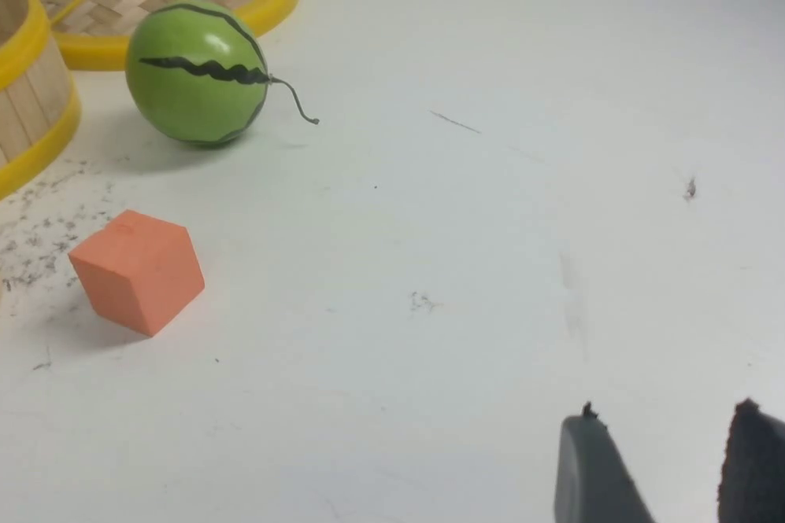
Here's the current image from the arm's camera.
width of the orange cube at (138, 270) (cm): 6
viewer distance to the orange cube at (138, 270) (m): 0.29
